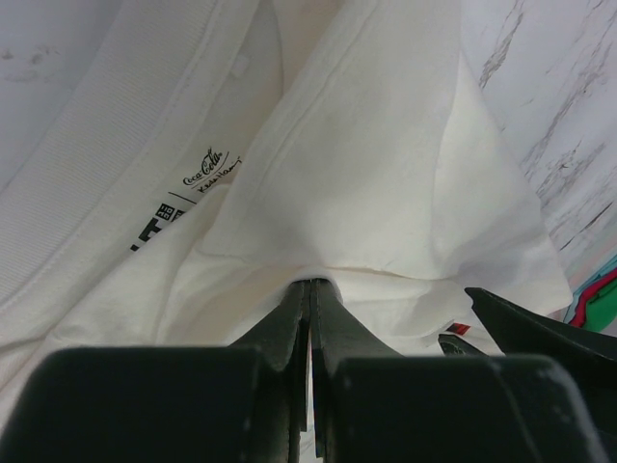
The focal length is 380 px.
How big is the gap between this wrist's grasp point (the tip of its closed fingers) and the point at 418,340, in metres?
0.160

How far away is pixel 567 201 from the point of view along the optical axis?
33.4cm

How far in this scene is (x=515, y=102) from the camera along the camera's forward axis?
19.5 cm

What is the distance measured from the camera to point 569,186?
1.026 feet

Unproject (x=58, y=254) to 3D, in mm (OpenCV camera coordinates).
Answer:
(-76, 6, 111)

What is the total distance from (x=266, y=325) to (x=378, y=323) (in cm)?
15.6

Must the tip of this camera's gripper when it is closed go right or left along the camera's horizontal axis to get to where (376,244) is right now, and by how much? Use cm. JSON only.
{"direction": "right", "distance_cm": 2.9}

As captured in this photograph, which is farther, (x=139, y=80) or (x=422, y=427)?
(x=139, y=80)

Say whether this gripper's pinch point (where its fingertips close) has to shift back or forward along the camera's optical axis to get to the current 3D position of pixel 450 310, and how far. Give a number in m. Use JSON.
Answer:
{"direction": "forward", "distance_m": 0.100}

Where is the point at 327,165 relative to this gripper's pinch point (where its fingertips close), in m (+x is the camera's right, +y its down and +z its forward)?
(0.006, -0.041, -0.023)

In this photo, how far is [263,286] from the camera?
5.92 inches

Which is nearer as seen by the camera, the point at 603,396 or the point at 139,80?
the point at 139,80

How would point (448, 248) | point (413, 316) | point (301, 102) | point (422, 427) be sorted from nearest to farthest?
1. point (422, 427)
2. point (301, 102)
3. point (448, 248)
4. point (413, 316)

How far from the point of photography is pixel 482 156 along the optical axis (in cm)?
18.5

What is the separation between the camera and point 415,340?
0.898 ft

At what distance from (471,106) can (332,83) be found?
0.079 metres

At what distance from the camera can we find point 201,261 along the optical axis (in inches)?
5.26

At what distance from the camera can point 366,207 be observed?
0.147 meters

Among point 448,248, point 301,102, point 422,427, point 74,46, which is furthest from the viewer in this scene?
point 448,248

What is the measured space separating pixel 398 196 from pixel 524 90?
0.105 m

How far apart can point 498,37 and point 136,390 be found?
18.5cm

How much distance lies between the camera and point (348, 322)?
93 mm

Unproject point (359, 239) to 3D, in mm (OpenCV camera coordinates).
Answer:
(19, 3, 158)

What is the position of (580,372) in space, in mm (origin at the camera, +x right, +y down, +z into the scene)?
(169, 89, 237)

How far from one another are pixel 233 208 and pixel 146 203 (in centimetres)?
2.7

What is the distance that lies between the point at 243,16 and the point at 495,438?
106mm

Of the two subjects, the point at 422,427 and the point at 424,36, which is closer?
the point at 422,427
